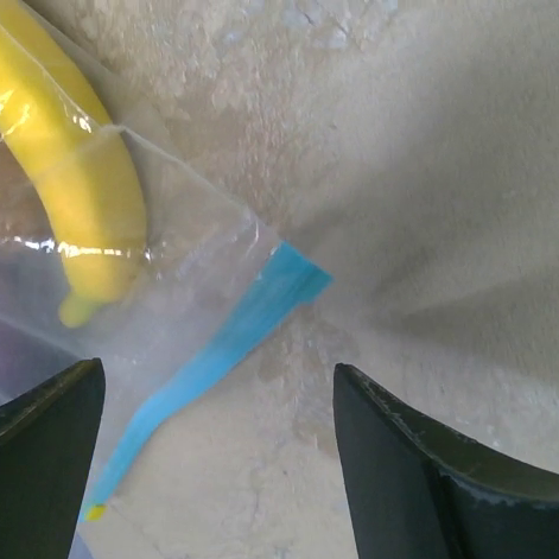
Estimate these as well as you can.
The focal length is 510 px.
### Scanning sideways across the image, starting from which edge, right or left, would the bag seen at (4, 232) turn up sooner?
Left

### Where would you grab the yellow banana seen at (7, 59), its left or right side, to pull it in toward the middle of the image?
Right

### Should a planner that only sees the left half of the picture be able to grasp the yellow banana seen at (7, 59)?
Yes

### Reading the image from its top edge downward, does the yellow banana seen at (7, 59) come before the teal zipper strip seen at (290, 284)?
Yes

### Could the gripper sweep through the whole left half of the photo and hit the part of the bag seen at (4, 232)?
Yes

